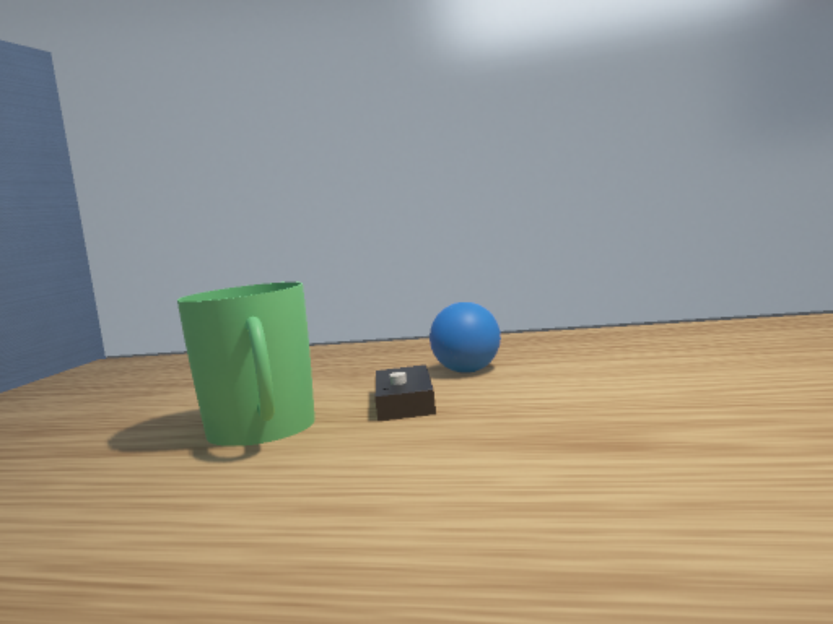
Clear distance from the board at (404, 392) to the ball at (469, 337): 0.023 m
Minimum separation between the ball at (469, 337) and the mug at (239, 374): 0.125 m
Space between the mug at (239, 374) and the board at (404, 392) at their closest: 0.048 m
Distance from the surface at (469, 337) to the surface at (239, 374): 0.209 m
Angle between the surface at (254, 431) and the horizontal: 86°
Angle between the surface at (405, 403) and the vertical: 0°
